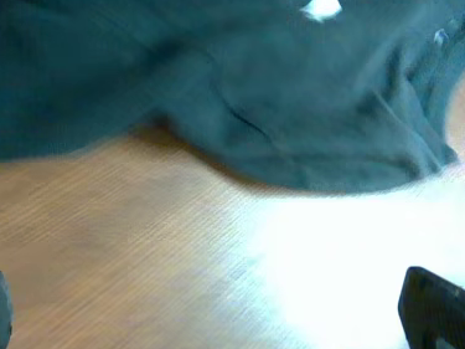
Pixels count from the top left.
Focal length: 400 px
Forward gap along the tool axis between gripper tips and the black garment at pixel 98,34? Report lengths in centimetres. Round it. About 12 centimetres.
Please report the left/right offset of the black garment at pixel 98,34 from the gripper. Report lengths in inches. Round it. From here, 2 inches to the left.
